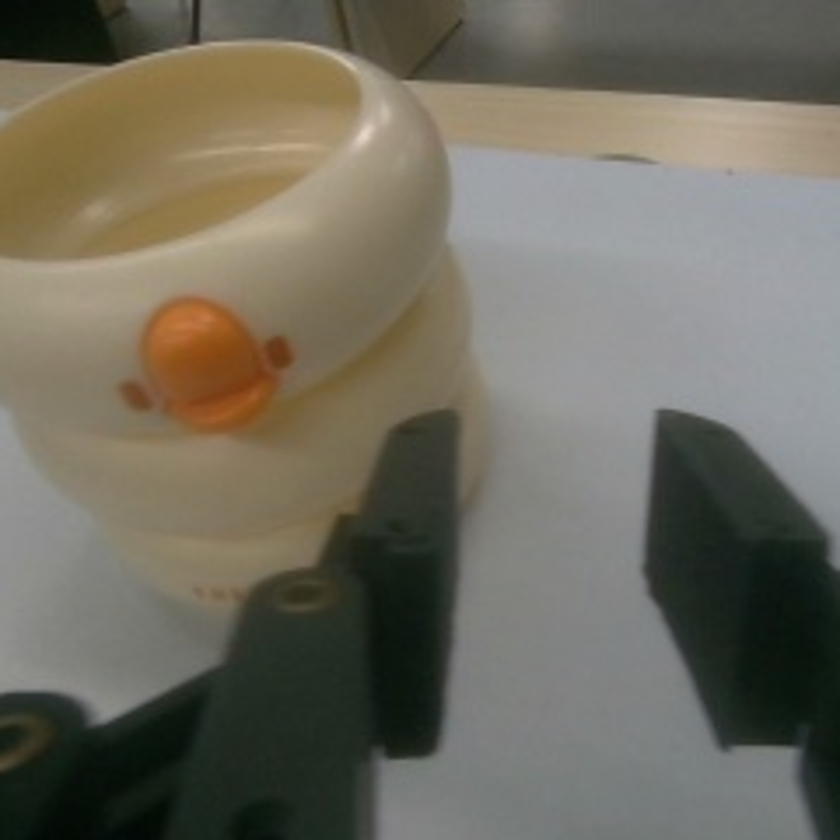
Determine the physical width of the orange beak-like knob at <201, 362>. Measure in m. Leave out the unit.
0.02

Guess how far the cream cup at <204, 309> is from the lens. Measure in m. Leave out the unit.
0.12

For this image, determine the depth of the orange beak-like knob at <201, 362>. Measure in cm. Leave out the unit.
12

